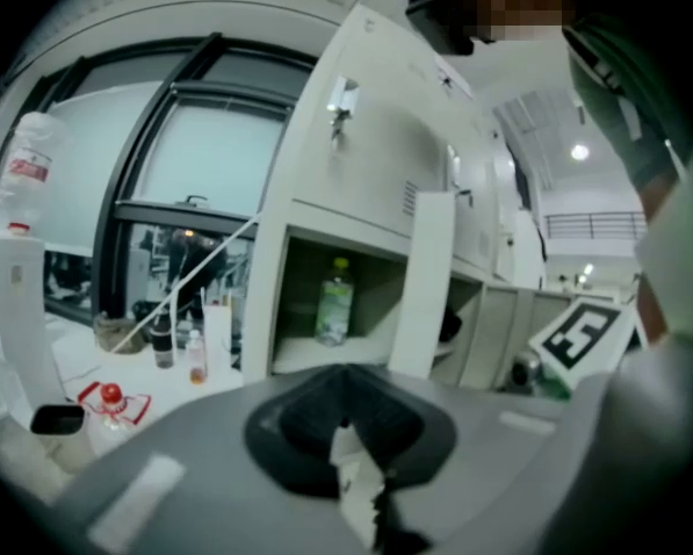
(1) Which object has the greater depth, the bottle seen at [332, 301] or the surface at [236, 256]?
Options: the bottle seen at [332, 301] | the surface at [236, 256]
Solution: the surface at [236, 256]
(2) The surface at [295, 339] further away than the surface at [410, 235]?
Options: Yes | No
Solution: Yes
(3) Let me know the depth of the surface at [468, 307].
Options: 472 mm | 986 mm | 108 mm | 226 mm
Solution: 472 mm
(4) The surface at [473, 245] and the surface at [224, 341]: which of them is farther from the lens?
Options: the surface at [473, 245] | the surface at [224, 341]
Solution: the surface at [224, 341]
